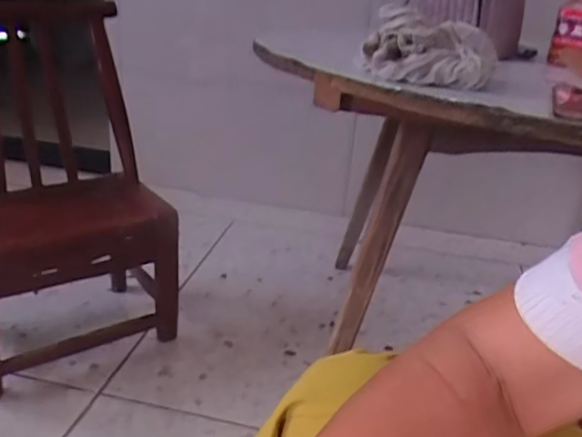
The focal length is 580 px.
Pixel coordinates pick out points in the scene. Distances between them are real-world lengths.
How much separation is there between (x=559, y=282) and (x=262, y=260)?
1.346 meters

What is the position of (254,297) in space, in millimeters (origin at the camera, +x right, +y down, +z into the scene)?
(-91, 193, 1413)

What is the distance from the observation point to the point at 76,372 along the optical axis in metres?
1.110

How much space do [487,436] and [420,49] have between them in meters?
0.519

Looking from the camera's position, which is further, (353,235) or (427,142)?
(353,235)

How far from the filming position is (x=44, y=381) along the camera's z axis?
3.517 ft

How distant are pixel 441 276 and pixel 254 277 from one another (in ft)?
1.695

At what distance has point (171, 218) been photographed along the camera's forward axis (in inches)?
44.92

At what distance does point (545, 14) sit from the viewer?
1064mm

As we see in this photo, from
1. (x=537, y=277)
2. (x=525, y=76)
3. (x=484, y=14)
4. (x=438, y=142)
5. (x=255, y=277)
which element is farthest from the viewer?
(x=255, y=277)

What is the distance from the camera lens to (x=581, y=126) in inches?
22.40

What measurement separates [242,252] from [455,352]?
1.338 m

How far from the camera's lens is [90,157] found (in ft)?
7.146

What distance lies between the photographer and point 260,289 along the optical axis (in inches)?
57.30

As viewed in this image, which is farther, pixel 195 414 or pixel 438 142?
pixel 195 414

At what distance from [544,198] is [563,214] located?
10.8 centimetres

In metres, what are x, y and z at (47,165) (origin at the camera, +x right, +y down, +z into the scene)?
(-0.941, -0.206, 2.223)

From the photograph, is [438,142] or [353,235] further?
[353,235]

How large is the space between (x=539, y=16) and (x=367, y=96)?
53.7 centimetres

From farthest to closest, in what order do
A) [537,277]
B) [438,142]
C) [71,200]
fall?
[71,200] > [438,142] > [537,277]

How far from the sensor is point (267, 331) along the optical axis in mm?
1270

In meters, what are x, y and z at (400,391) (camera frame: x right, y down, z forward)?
(0.060, 0.094, 0.312)

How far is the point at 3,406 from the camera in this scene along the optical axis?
3.308 feet
